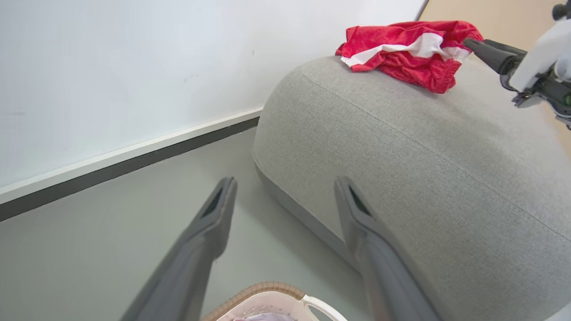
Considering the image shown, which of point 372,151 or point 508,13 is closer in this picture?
point 372,151

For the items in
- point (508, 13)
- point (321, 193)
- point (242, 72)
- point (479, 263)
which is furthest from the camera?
point (508, 13)

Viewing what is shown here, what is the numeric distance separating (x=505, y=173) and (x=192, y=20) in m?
0.581

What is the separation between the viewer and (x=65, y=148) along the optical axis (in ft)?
1.403

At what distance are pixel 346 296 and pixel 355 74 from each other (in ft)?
1.404

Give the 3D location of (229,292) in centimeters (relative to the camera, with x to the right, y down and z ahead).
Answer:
(-10.1, 23.9, 42.7)

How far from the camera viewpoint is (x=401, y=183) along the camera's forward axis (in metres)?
0.350

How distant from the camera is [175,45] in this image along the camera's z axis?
47.7 cm

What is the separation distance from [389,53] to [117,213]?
23.95 inches

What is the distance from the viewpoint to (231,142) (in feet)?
2.459

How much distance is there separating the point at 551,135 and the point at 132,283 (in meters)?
0.779

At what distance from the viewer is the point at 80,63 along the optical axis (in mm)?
373

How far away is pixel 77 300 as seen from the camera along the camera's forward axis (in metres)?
0.354

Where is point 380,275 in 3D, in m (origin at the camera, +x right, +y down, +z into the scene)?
(0.026, 0.032, 0.066)

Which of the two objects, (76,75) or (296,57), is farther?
(296,57)

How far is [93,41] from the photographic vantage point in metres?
0.370

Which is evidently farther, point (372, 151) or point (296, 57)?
point (296, 57)

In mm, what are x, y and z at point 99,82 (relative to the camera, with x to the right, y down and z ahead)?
(-326, -137, 410)

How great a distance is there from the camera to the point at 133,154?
0.534 meters

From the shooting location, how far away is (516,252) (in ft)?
0.964

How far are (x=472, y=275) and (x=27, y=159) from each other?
721 mm

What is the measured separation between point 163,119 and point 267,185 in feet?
0.943

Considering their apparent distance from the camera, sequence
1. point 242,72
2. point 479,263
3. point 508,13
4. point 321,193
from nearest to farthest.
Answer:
point 479,263 < point 321,193 < point 242,72 < point 508,13
